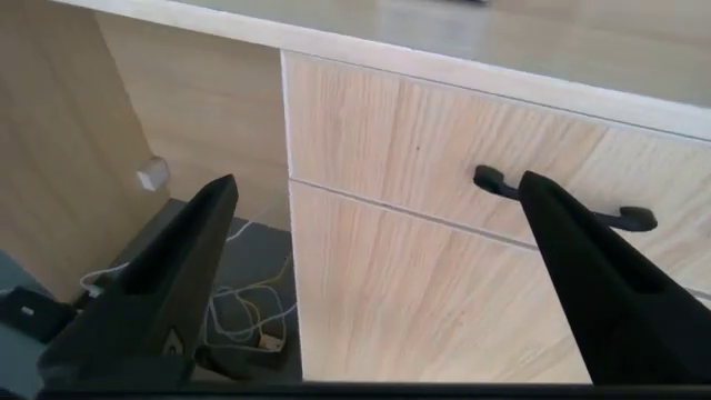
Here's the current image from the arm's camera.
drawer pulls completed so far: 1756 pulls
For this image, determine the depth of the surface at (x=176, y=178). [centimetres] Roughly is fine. 122 centimetres.
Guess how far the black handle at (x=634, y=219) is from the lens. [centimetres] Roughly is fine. 29 centimetres.
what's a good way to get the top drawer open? grip the handle and pull straight out
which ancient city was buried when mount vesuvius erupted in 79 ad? pompeii
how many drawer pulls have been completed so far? 1756 drawer pulls have been completed so far.
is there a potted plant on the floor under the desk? no, there's no potted plant there, just some cables and other bits.
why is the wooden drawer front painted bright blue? it isn't blue, it's a pale wood colour with visible grain.
